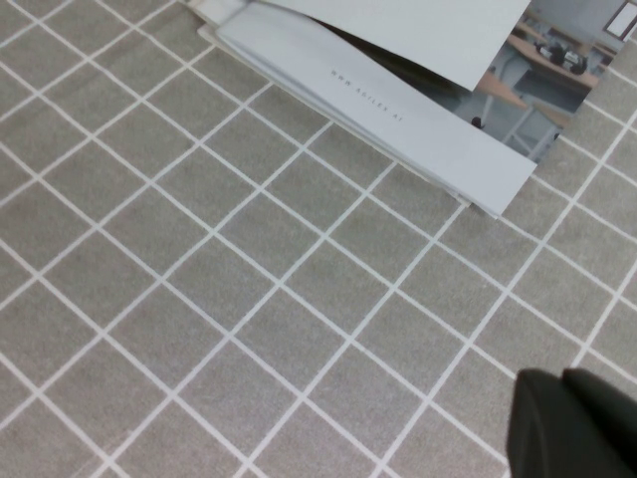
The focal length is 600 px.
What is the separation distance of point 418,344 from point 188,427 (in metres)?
0.12

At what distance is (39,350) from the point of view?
302 millimetres

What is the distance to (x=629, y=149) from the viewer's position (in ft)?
1.28

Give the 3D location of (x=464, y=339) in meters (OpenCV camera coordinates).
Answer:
(0.079, 0.046, 0.324)

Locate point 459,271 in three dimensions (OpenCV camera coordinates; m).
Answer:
(0.080, 0.011, 0.341)

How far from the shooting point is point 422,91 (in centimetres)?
38.0

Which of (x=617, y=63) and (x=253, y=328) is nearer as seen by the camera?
(x=253, y=328)

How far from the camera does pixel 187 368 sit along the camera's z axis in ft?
1.00

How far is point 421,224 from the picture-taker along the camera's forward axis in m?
0.35

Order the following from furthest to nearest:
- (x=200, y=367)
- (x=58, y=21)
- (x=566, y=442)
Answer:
(x=58, y=21)
(x=200, y=367)
(x=566, y=442)

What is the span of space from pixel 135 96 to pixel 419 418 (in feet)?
0.83

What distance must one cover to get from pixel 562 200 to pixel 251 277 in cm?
19.5

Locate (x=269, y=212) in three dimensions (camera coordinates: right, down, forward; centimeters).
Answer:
(-2.8, -2.3, 34.8)

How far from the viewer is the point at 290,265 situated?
13.17 inches

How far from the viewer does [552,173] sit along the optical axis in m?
0.38

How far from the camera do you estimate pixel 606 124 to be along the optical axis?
39.9 cm

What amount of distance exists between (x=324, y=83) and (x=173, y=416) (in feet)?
0.70

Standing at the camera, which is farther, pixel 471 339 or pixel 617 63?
pixel 617 63

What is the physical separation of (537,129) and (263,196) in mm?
176

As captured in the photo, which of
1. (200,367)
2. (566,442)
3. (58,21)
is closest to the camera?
(566,442)

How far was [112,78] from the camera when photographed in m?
0.38

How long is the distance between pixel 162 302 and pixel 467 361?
16.3 centimetres
